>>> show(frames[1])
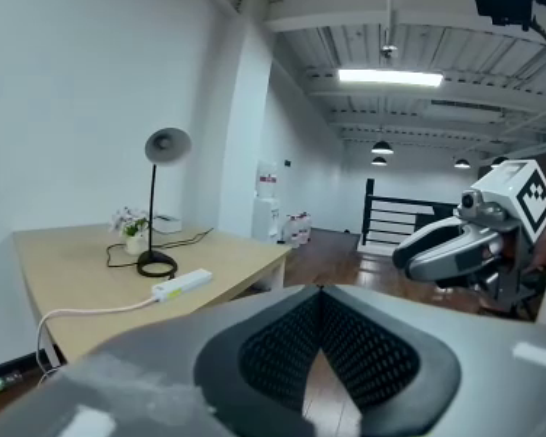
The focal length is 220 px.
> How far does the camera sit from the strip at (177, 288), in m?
About 0.61 m
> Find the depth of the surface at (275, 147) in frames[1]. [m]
About 2.70 m
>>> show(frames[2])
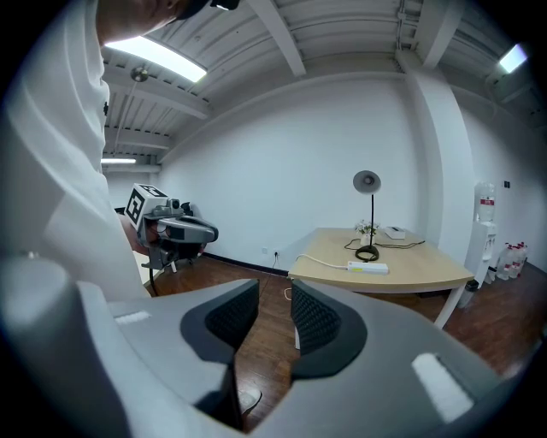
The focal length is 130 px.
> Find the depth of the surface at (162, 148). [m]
About 2.50 m
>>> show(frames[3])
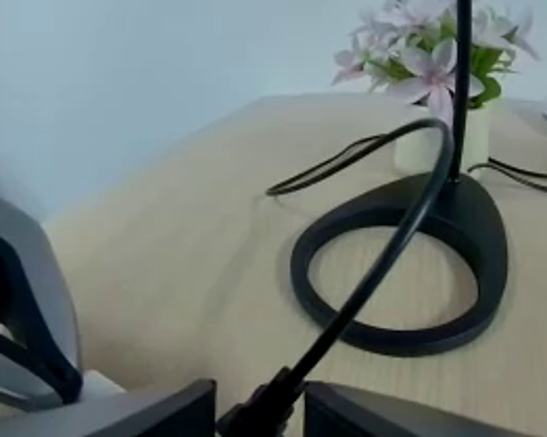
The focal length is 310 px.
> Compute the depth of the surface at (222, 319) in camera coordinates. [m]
About 0.19 m
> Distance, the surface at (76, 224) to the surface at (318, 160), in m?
About 0.30 m
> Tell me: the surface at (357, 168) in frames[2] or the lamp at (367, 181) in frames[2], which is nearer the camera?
The lamp at (367, 181) in frames[2]
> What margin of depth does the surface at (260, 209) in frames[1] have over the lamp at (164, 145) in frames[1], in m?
About 1.61 m
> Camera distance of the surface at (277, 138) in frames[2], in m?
About 1.43 m
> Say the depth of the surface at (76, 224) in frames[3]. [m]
About 0.33 m
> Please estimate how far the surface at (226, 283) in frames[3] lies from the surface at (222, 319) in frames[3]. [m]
About 0.03 m
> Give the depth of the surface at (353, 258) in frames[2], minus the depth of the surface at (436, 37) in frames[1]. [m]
-0.83 m
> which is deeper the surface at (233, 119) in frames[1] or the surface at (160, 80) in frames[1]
The surface at (233, 119) in frames[1]
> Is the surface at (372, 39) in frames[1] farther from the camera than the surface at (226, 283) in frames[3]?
Yes
